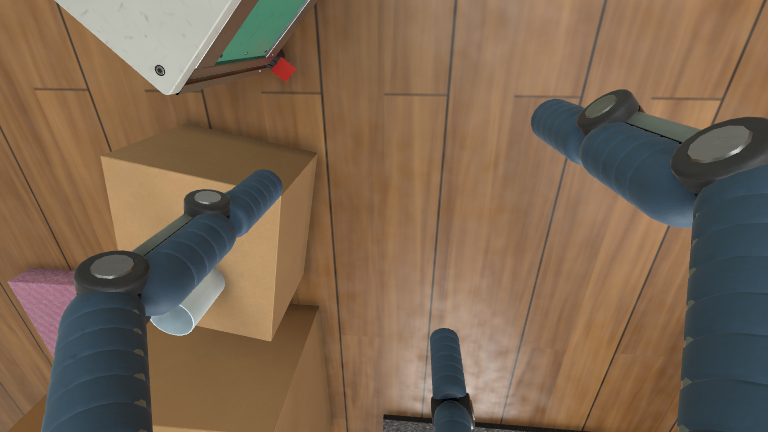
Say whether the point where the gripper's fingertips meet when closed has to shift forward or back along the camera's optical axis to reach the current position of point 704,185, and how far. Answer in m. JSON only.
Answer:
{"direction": "back", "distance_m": 0.105}

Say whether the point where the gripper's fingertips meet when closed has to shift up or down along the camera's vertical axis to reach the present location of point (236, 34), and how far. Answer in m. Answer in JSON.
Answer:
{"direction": "up", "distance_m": 0.217}

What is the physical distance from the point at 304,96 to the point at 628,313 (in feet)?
2.932

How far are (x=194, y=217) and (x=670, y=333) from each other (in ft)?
3.642

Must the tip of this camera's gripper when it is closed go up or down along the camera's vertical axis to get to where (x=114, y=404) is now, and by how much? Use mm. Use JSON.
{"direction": "down", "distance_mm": 28}

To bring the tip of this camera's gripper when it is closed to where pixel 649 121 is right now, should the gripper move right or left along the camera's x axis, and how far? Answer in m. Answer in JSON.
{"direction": "right", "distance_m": 0.050}

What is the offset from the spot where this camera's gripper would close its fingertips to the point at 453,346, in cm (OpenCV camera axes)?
(2.1, 6.3, 1.5)

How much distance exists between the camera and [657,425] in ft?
3.351

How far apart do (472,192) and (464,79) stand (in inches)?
8.91

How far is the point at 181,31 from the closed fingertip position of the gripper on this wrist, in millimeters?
340

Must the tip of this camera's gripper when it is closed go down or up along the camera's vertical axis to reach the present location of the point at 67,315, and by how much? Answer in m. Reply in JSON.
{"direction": "down", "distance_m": 0.017}

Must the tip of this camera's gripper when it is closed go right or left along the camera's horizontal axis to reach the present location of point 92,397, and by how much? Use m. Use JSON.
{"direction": "left", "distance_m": 0.066}

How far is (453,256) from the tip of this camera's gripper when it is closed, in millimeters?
674

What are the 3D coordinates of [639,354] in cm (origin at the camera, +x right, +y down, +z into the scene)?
(65.7, 35.6, 90.5)

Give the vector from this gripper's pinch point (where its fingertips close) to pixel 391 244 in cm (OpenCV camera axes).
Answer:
(0.2, 6.2, 65.2)

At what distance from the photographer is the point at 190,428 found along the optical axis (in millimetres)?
634

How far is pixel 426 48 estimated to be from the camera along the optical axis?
62.5cm

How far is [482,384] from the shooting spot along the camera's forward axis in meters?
1.006

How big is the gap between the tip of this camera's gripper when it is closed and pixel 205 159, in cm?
54.1

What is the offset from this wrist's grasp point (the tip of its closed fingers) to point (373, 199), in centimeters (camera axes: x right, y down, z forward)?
(-3.8, -4.1, 60.3)
